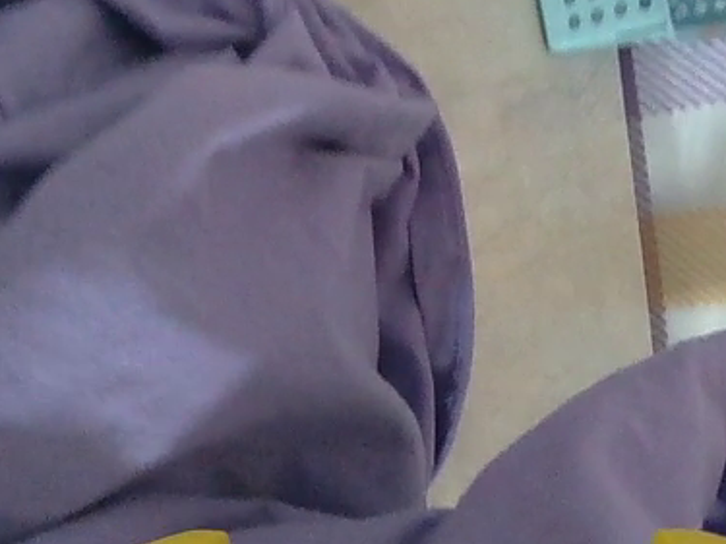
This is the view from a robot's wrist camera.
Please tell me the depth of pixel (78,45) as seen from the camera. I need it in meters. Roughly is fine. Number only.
0.20

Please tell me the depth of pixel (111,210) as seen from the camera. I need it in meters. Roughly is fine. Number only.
0.15

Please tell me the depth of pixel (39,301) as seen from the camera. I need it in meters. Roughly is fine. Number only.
0.15

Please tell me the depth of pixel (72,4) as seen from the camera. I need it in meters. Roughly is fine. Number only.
0.20

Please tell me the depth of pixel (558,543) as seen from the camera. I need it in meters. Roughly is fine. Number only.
0.12

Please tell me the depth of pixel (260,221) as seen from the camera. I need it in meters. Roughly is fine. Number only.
0.20

